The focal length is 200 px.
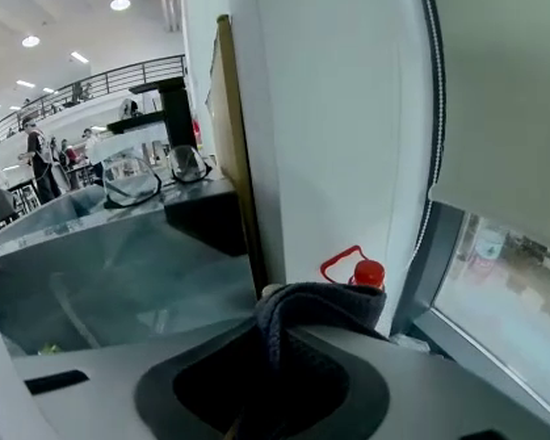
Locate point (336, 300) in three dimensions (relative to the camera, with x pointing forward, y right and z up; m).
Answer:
(0.099, 0.033, -0.043)

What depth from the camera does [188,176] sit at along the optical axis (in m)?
0.216

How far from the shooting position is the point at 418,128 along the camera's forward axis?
212 millimetres

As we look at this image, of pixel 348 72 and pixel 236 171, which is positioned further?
pixel 236 171

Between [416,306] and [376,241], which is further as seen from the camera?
[416,306]

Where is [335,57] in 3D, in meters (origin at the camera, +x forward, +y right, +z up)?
(0.149, 0.056, 0.150)

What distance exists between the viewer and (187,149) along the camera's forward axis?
0.750ft

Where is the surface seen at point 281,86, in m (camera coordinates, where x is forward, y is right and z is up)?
(0.145, 0.006, 0.110)

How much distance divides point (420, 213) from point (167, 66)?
758.0 cm

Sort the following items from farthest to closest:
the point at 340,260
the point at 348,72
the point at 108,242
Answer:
the point at 340,260 → the point at 348,72 → the point at 108,242

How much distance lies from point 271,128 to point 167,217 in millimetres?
112

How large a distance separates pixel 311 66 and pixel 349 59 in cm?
4.6

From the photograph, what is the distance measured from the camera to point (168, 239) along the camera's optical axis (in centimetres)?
15.2

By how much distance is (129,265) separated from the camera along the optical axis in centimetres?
14.7

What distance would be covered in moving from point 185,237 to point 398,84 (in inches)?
10.92

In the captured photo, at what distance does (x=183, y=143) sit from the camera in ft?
1.092

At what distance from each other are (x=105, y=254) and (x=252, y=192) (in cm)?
18.2

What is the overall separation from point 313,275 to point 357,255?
6.6cm

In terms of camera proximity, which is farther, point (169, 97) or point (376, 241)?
point (169, 97)

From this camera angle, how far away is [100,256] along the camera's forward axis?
0.442 feet

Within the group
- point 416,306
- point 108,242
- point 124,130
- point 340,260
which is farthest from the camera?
point 416,306

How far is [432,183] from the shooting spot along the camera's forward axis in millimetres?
251

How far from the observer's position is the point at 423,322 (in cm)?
36.3
